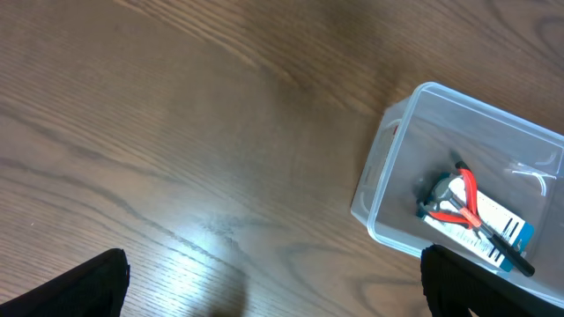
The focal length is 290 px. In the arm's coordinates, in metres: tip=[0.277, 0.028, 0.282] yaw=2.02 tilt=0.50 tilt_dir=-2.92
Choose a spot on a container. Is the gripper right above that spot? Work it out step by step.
Container: pixel (441, 129)
Where the gripper would land: (256, 190)
Offset right in the picture: about 0.268 m
Offset up in the picture: about 0.090 m
Picture right, in the arm's axes = (cos(yaw), sin(yaw)) = (cos(2.02), sin(2.02)) = (-0.434, 0.901)
Picture up, in the arm's axes = (-sin(yaw), cos(yaw)) = (-0.901, -0.434)
Move = offset right * picture right + offset up * picture up = 0.268 * (-0.434, 0.901) + 0.090 * (-0.901, -0.434) = (-0.197, 0.202) m
Goal = tip + move = (0.277, 0.028) + (-0.197, 0.202) = (0.080, 0.230) m
Distance to move = sqrt((-0.197)^2 + 0.202^2) = 0.282 m
Lined up (within 0.02 m)? 0.282 >= 0.02, so no
